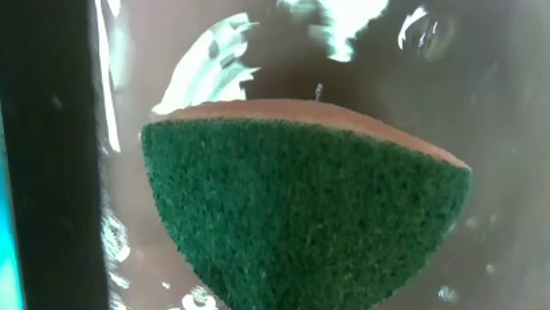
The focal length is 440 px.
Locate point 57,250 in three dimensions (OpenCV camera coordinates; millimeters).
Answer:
(-63, 28, 126)

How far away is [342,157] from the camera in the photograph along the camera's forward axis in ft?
0.222

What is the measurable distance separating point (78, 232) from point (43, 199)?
20mm

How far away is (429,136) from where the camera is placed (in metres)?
0.135

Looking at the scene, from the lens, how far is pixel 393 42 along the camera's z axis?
130 millimetres

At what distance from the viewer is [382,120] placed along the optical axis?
0.135 meters

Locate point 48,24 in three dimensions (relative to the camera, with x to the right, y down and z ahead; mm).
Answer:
(-61, -35, 119)

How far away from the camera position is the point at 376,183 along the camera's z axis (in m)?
0.069

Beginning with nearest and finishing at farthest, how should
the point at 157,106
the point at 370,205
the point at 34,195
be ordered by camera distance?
1. the point at 370,205
2. the point at 34,195
3. the point at 157,106

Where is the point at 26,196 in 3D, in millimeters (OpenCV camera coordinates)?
(-65, 11, 113)

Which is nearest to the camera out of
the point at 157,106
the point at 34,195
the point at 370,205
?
the point at 370,205

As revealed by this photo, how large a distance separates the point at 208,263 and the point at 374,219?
0.029 metres

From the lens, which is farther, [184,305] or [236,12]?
[184,305]

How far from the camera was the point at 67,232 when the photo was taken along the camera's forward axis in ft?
0.427

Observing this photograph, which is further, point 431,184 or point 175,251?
point 175,251

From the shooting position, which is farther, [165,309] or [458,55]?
[165,309]

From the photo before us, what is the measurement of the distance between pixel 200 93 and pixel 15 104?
50 millimetres

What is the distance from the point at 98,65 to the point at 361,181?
101mm

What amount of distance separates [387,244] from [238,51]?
0.273 feet

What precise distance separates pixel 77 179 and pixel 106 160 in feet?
0.040

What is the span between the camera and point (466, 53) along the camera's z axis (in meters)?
0.130

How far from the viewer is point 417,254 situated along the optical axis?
2.84 inches

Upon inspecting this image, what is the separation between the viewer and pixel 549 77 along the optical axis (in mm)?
130
